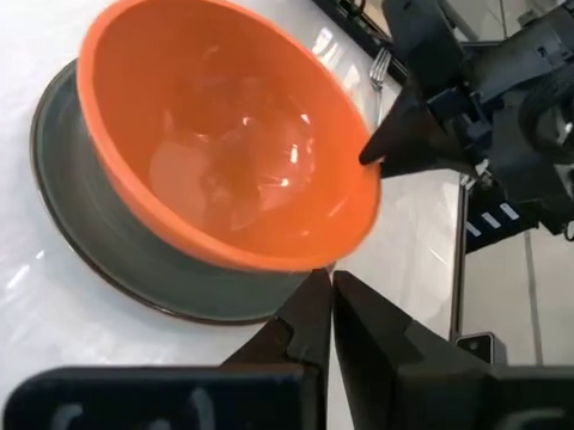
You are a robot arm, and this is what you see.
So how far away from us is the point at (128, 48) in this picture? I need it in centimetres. 25.9
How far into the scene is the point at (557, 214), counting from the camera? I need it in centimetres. 70.5
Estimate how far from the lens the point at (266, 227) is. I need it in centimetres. 31.9
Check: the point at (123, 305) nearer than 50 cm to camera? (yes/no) Yes
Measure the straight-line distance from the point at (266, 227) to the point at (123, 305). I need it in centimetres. 12.0
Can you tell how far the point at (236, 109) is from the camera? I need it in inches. 13.7
